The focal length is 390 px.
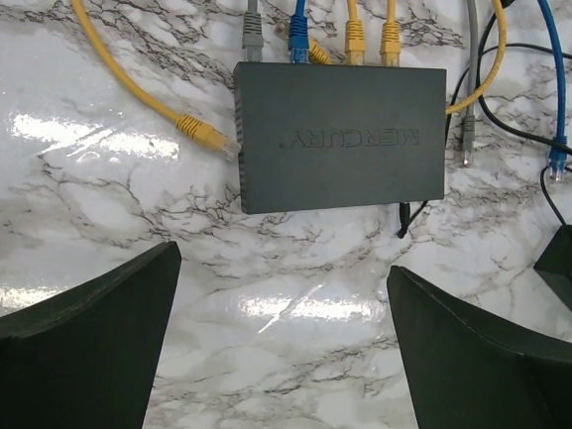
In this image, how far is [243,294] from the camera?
0.955 feet

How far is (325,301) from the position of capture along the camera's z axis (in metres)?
0.31

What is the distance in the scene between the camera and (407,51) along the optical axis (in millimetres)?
318

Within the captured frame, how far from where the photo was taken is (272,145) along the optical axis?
0.26 meters

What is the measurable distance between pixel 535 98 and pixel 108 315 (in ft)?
1.35

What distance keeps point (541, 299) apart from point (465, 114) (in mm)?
210

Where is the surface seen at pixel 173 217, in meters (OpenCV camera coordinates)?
(-0.078, 0.002, 0.272)

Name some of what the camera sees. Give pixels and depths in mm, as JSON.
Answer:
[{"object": "switch", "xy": [341, 137], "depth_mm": 276}, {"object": "grey plug", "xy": [254, 29], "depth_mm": 260}, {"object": "blue plug", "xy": [299, 35], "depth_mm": 268}]

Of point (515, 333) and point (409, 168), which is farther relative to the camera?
point (409, 168)

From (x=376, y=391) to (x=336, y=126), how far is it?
0.754ft

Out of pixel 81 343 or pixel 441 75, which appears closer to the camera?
pixel 81 343

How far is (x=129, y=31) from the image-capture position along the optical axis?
25.6 cm

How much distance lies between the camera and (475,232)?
1.156 feet

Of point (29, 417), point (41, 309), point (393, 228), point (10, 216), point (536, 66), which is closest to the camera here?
point (29, 417)

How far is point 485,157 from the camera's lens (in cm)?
35.0

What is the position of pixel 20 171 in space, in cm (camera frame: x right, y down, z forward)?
(-16.5, -2.6, 24.3)

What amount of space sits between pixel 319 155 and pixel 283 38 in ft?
0.30

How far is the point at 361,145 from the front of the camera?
280 millimetres
